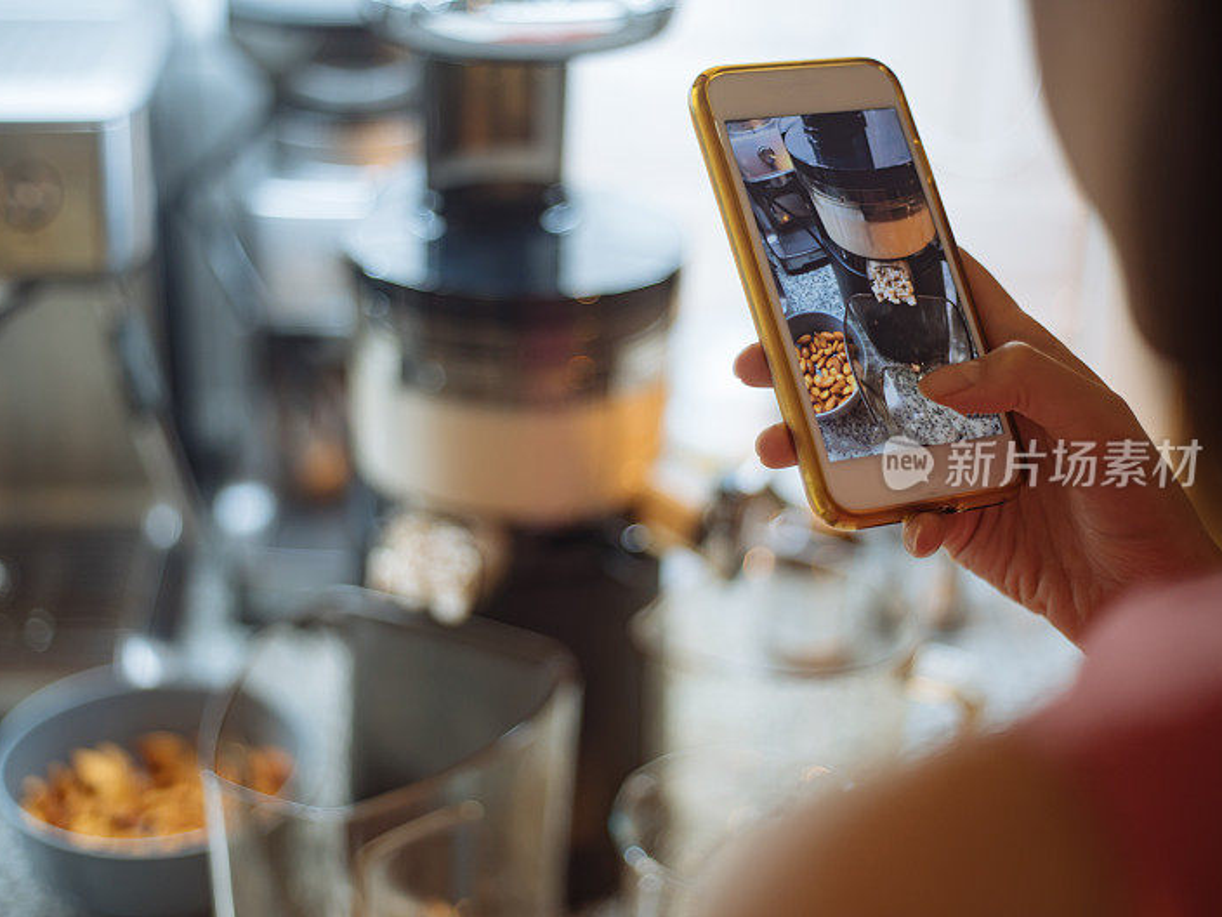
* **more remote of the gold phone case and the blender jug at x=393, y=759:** blender jug
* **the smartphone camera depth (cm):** 68
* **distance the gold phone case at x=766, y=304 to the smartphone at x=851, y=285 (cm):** 3
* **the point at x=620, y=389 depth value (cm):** 97
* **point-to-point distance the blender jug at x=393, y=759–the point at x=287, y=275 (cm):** 33
